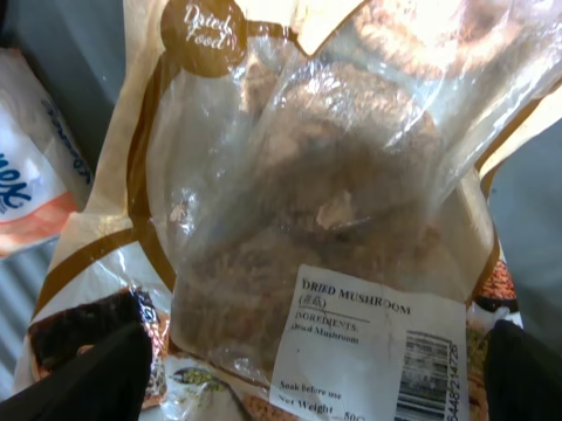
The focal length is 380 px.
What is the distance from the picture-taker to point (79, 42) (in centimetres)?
11.4

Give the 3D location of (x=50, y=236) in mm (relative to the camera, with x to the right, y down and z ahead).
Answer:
(-61, 7, 105)

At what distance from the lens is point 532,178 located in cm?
12.5

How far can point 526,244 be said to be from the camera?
0.432 ft

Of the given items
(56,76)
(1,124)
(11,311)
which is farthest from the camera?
(11,311)

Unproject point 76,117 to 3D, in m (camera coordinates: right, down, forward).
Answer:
(-0.063, -0.029, 0.121)

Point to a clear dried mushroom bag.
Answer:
[316,176]

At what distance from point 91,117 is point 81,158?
0.013 metres

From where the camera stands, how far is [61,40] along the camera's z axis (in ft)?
0.374

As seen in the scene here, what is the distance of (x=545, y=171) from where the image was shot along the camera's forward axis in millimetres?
124

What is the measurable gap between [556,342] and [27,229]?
0.183 m

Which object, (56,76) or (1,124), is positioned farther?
(56,76)

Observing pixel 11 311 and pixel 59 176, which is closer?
pixel 59 176

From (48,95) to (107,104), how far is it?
16 mm

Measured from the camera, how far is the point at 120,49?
0.376 ft

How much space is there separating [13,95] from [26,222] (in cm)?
3.2

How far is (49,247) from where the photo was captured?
13.4 centimetres

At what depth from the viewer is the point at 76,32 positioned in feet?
0.372
